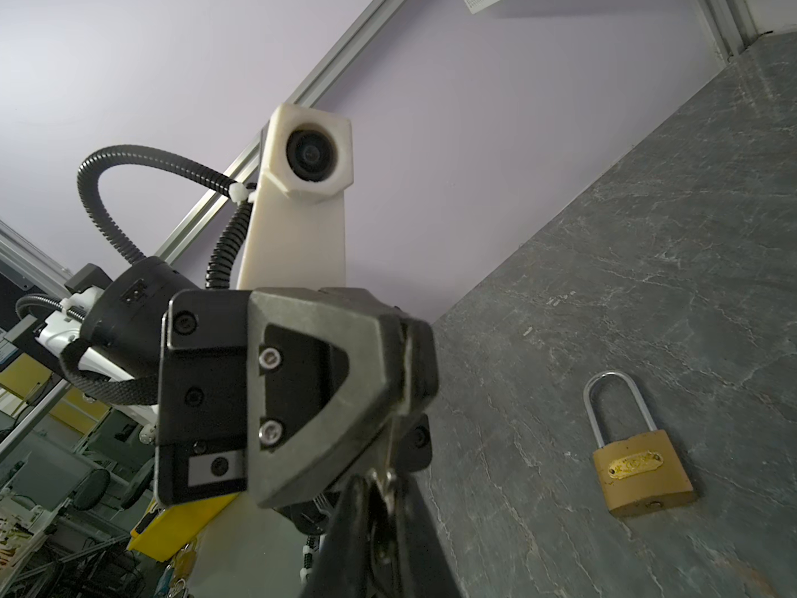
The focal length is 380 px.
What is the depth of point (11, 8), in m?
0.520
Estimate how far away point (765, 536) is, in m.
0.223
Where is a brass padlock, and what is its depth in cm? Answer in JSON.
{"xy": [639, 467], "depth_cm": 27.8}
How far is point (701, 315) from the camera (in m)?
0.334
